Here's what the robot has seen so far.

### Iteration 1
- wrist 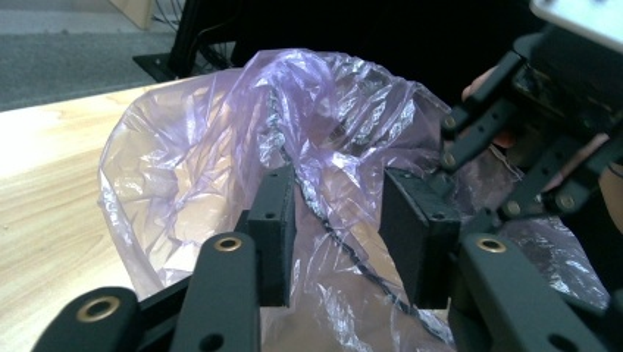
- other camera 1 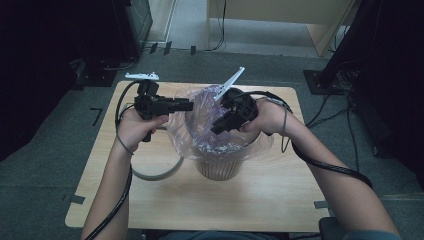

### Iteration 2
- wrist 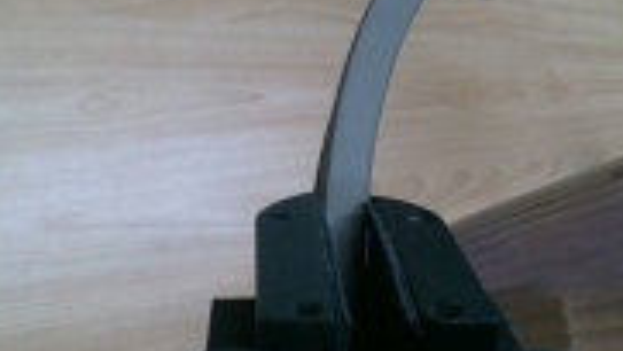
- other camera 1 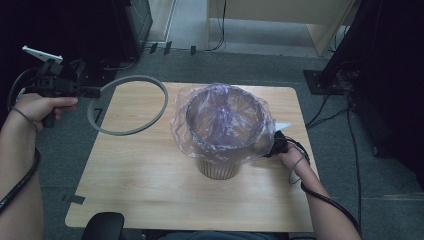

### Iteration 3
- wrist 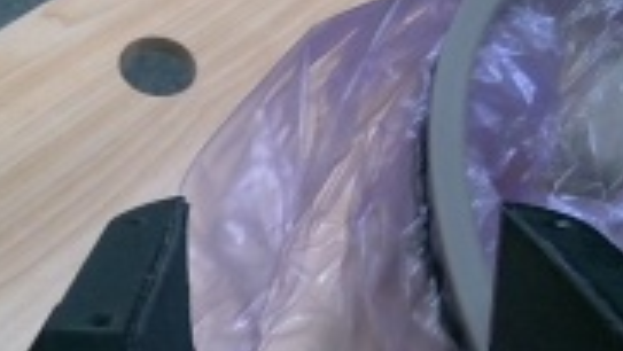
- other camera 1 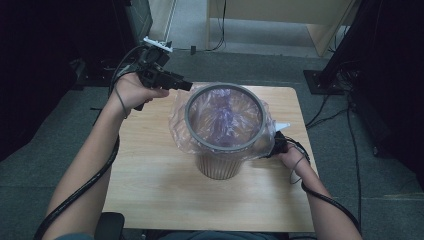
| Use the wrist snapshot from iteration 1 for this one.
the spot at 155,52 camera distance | 1.697 metres |
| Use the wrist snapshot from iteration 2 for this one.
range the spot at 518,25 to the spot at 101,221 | 0.409 metres |
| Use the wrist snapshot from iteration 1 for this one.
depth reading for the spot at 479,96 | 0.184 metres |
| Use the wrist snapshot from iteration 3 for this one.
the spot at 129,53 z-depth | 0.482 metres |
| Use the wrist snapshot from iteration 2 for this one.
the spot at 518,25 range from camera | 0.626 metres |
